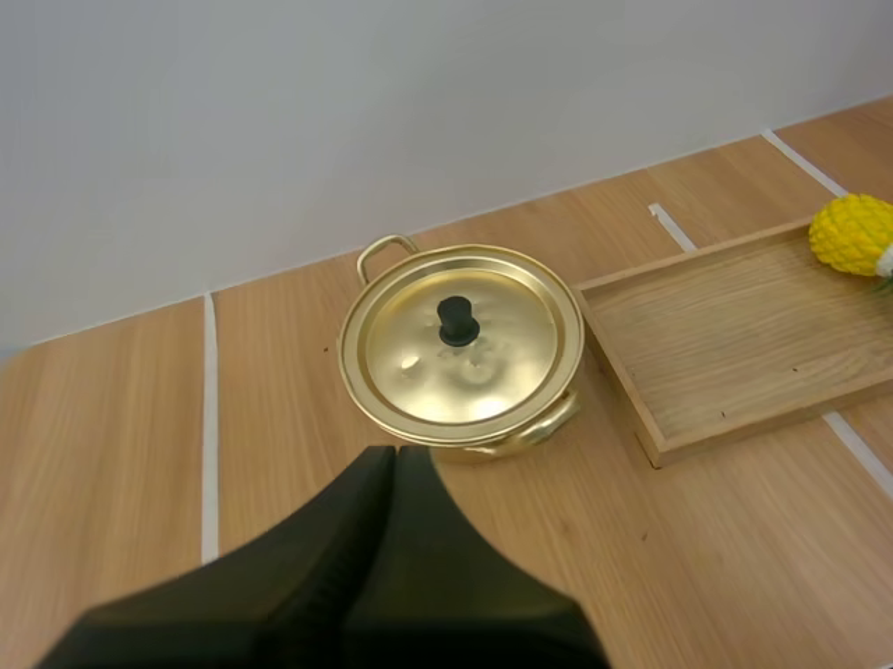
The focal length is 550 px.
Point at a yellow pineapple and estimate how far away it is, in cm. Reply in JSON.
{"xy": [856, 233], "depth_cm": 40.4}
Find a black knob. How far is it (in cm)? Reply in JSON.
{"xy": [456, 322], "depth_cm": 35.1}
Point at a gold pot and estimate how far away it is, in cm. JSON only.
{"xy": [462, 349], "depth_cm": 36.2}
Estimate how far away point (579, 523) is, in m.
0.357
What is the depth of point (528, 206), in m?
0.559
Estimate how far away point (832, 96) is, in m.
0.576
